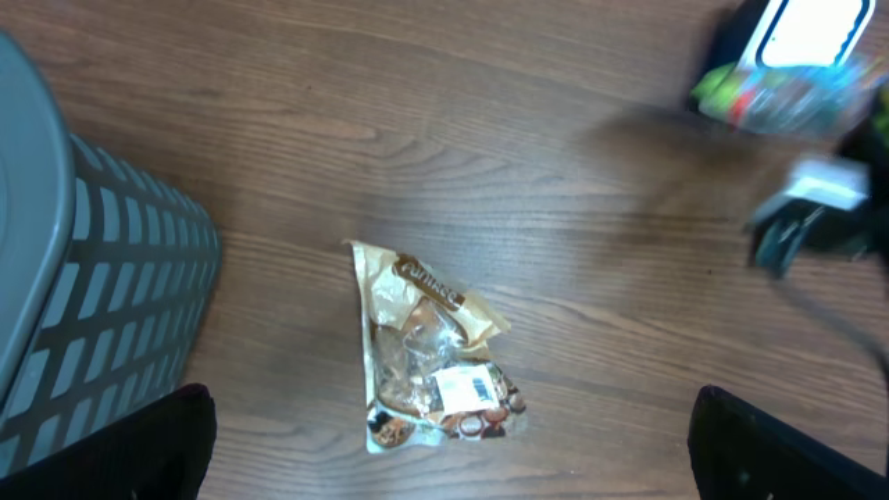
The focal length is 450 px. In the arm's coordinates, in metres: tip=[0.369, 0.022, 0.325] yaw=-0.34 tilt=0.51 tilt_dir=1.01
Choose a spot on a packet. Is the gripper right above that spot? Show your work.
Packet: pixel (442, 396)
Where the gripper would land: (403, 301)
Gap right in the picture: about 0.039 m
Gap up in the picture: about -0.088 m
Picture right, in the arm's axes = (cos(yaw), sin(yaw)) = (cos(-0.34), sin(-0.34)) = (0.943, -0.333)
Picture up, in the arm's axes = (-sin(yaw), cos(yaw)) = (0.333, 0.943)
Move = gap right * picture right + gap up * picture up = 0.039 * (0.943, -0.333) + (-0.088) * (0.333, 0.943) = (0.007, -0.096) m
Target = tip + move = (0.369, 0.022) + (0.007, -0.096) = (0.376, -0.074) m
Length of the move = sqrt(0.007^2 + (-0.096)^2) = 0.096 m
Lined up (within 0.02 m)? 0.096 >= 0.02, so no
